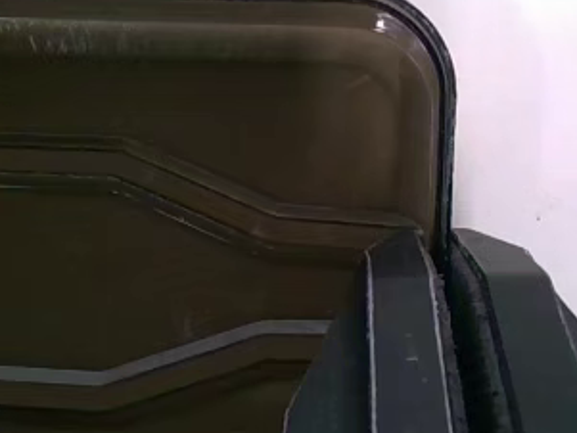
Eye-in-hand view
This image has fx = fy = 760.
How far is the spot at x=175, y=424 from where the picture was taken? ~0.101 meters.
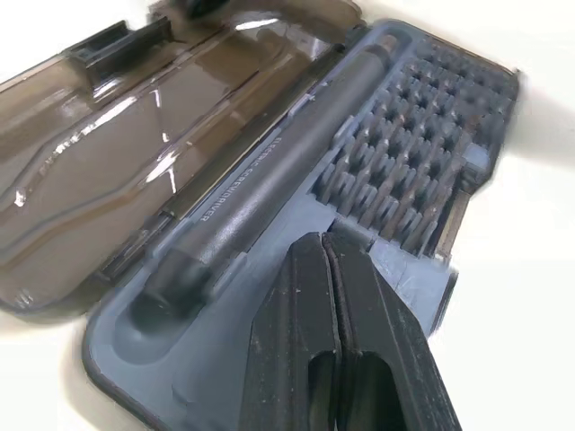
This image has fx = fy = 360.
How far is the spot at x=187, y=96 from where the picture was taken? ~0.151 meters.
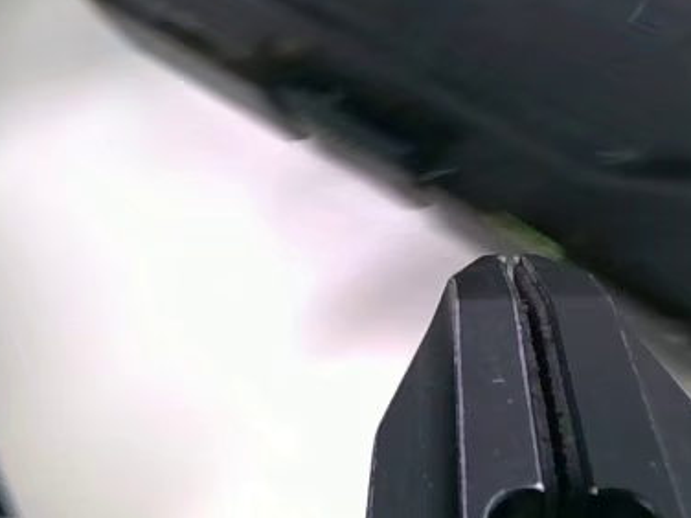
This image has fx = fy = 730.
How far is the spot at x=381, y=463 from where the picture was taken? ~0.063 meters.
